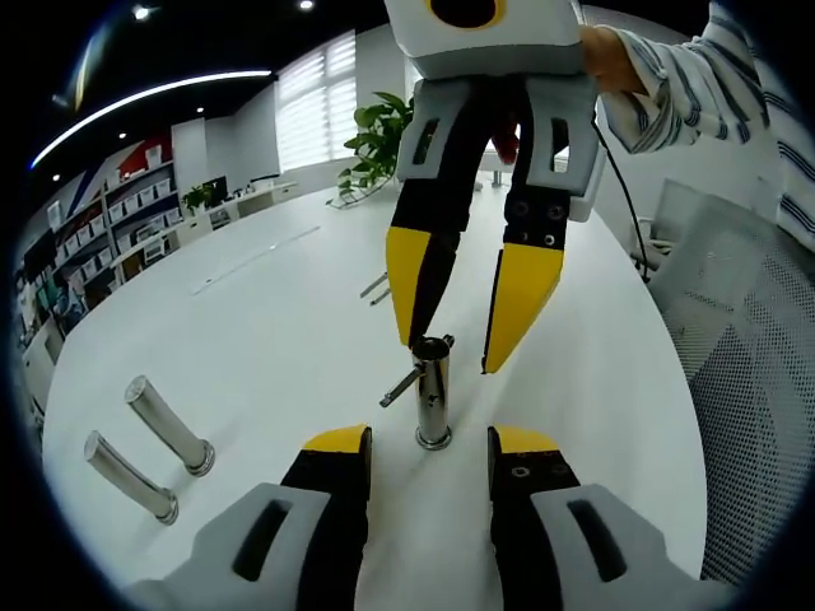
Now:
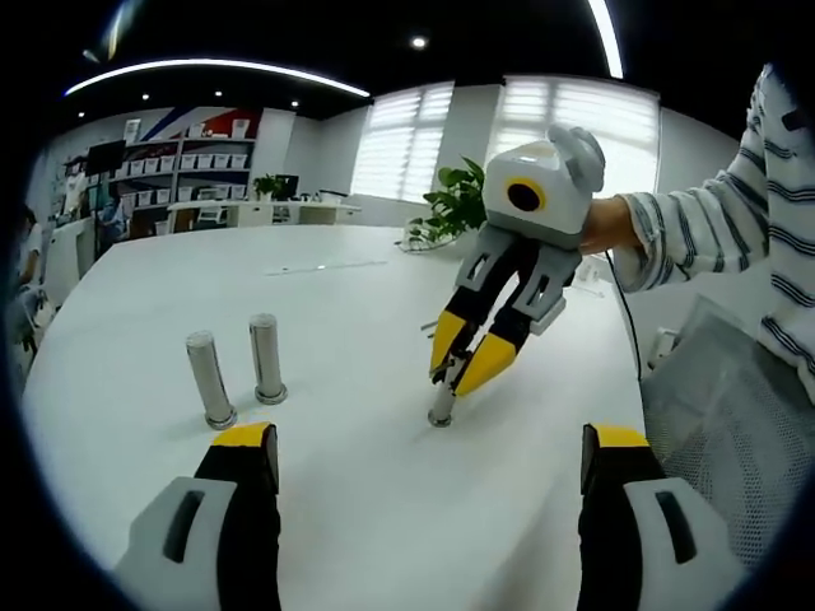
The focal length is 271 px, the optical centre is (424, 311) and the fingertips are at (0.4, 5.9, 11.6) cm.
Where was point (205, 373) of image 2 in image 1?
[114, 473]
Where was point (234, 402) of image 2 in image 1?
[170, 485]
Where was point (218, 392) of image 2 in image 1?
[141, 488]
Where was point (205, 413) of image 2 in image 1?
[148, 511]
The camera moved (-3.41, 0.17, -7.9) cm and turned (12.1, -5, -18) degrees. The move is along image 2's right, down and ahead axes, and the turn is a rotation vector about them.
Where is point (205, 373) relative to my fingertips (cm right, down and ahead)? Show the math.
In image 1: (114, 473)
Lens distortion: too large to triangulate
Depth by eye ≈ 11.7 cm
Right of the camera ≈ -13.0 cm
Down from the camera ≈ 3.7 cm
From the fingertips = (right, down, depth) − fingertips = (-13.0, 3.7, 11.7) − (0.4, 5.9, 11.6) = (-13.4, -2.2, 0.1) cm
If I closed now, would that point be between the fingertips? no
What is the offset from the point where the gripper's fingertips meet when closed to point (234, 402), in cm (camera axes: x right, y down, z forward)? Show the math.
In image 1: (170, 485)
Lens distortion: too large to triangulate
Depth by eye ≈ 15.6 cm
Right of the camera ≈ -14.2 cm
Down from the camera ≈ 6.8 cm
From the fingertips = (right, down, depth) − fingertips = (-14.2, 6.8, 15.6) − (0.4, 5.9, 11.6) = (-14.6, 0.9, 4.0) cm
If I closed now, would that point be between the fingertips? no
